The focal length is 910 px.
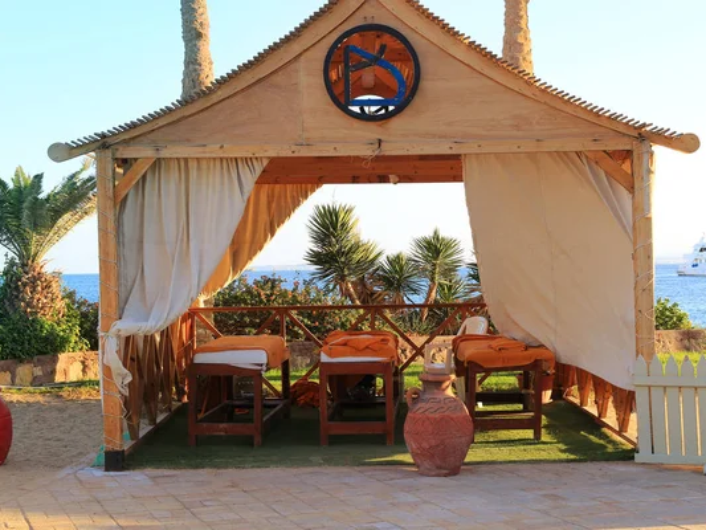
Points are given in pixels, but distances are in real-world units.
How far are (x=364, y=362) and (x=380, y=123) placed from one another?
184 centimetres

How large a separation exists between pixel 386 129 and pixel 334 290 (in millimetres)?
8061

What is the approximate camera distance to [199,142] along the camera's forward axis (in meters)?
6.34

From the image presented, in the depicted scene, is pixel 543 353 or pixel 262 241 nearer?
pixel 543 353

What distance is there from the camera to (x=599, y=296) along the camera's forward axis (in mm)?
6732

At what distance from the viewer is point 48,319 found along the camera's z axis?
40.2 feet

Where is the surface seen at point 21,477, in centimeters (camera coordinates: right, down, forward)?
(-226, 145, 619)

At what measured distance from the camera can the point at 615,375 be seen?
6.48 meters

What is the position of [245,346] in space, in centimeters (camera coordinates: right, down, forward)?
(-83, 63, 701)

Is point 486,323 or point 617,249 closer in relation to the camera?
point 617,249

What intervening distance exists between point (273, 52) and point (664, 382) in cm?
345

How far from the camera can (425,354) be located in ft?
28.5

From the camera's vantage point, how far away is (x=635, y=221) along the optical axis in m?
6.25

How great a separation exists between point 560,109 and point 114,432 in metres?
3.81

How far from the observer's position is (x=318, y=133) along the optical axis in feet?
20.7

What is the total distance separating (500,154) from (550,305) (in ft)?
4.04

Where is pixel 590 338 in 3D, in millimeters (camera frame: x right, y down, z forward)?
(1766, 548, 6740)

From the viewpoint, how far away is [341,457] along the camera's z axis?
6.47 meters

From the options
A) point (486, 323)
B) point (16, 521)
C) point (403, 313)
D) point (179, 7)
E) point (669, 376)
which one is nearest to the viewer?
point (16, 521)

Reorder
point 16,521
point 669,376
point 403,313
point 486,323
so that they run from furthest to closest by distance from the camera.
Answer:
1. point 403,313
2. point 486,323
3. point 669,376
4. point 16,521

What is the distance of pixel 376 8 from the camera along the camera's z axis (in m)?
6.29

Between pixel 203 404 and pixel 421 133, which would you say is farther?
pixel 203 404

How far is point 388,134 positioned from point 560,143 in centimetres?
120
